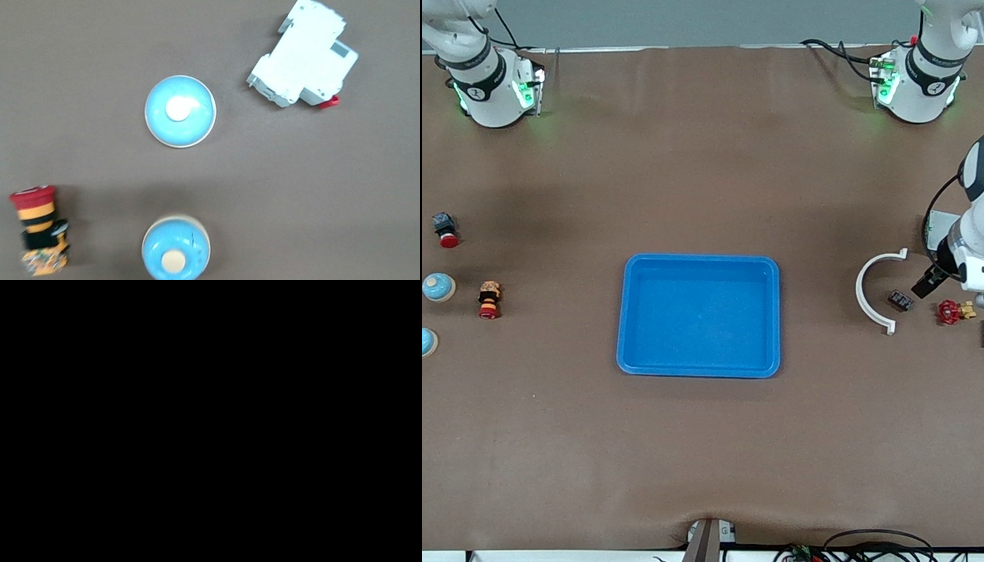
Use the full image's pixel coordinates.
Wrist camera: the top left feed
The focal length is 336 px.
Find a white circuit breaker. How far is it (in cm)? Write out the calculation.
Position in the image: (301, 52)
Endpoints: (278, 41), (343, 82)
Size in pixels = sqrt((343 - 278)^2 + (82 - 41)^2) = 77 px
Physical size ≈ 6.2 cm
Depth = focal length * physical size / size in pixels = 336 * 6.2 / 77 = 27.1 cm
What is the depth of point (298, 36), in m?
0.268
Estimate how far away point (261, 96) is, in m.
0.307
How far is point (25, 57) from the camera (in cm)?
30.8
